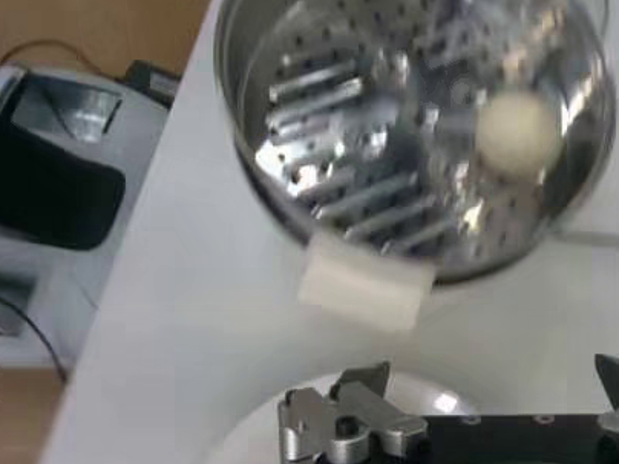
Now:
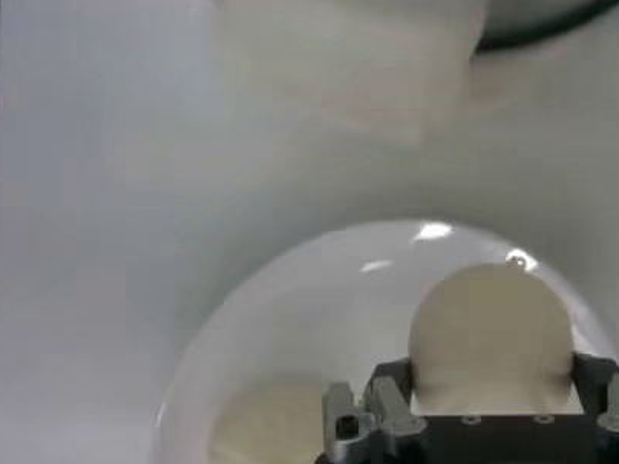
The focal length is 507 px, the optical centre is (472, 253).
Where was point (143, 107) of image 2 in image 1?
[212, 276]
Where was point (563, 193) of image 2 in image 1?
[489, 356]
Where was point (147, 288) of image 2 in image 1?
[190, 401]
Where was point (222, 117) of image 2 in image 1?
[264, 286]
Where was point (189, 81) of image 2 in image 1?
[245, 261]
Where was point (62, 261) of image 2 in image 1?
[135, 376]
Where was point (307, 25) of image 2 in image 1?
[348, 280]
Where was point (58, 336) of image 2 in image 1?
[121, 431]
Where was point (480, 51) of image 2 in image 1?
[433, 282]
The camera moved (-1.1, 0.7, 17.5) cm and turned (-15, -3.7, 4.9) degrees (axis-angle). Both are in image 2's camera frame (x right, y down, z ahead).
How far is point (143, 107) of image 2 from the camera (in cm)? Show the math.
Same point in image 1: (212, 276)
Lens distortion: small
Without the rotation = (212, 276) rotated by (15, 3.7, -4.9) degrees = (245, 164)
Shift in x = 245 - 143 = 102 px
Pixels from centre = 245 - 472 = -227 px
Depth = (focal length * move right - pixels from centre * move ahead) / shift = (507 * (-1.1) - (-227) * 17.5) / 102 = (-557.7 - (-3972.5)) / 102 = 3414.8 / 102 = 33.5 cm
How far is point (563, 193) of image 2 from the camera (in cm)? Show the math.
Same point in image 1: (489, 356)
Lens distortion: small
Without the rotation = (489, 356) rotated by (15, 3.7, -4.9) degrees = (524, 219)
Shift in x = 524 - 563 = -39 px
Pixels from centre = 524 - 472 = 52 px
Depth = (focal length * move right - pixels from centre * move ahead) / shift = (507 * (-1.1) - 52 * 17.5) / (-39) = (-557.7 - 910) / (-39) = -1467.7 / (-39) = 37.6 cm
